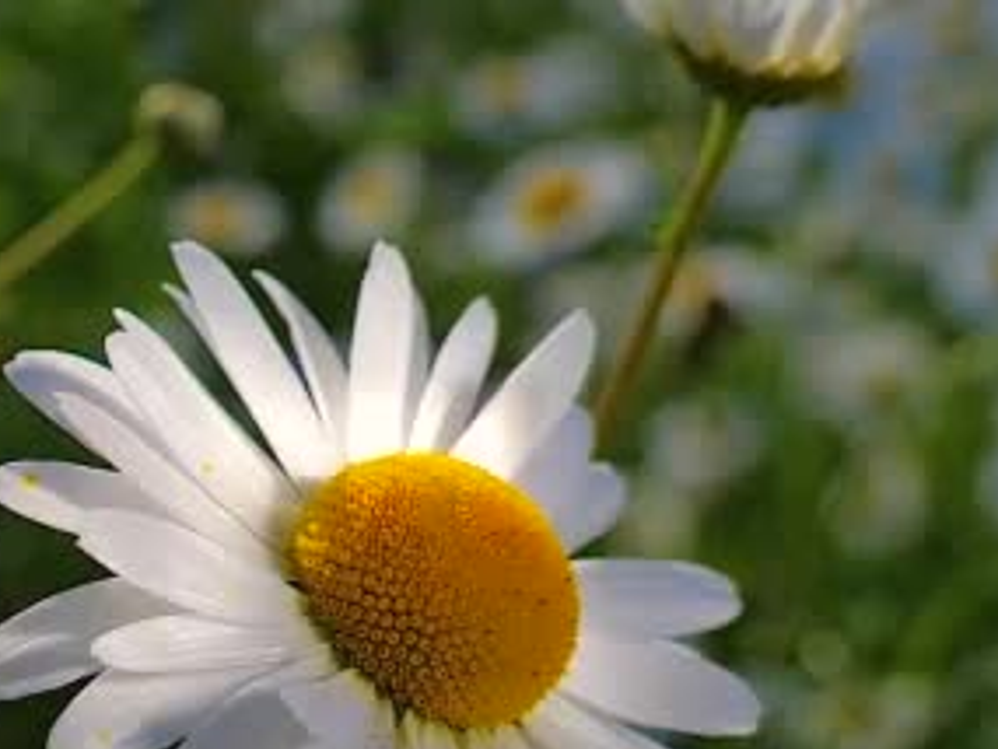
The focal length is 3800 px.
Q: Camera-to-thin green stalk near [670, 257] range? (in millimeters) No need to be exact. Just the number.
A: 239
